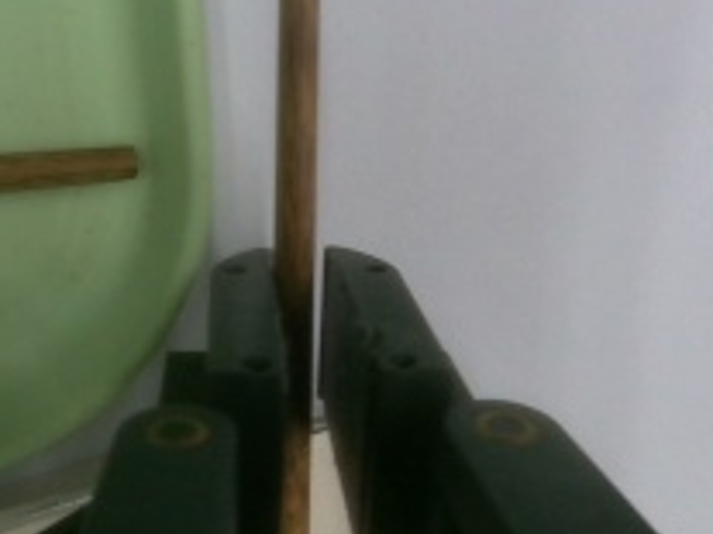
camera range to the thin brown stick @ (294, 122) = 85 mm
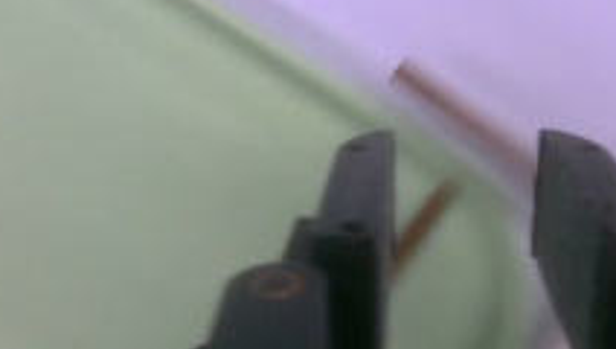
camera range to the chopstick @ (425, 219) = 141 mm
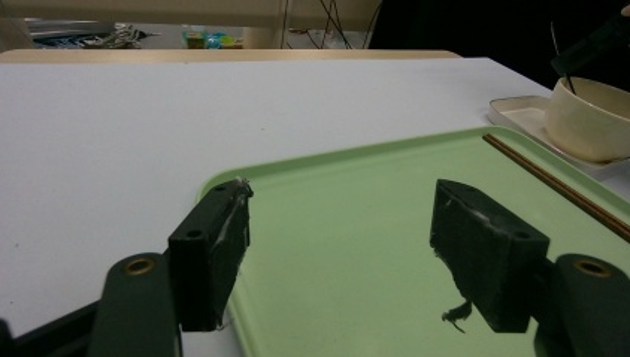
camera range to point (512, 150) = 363 mm
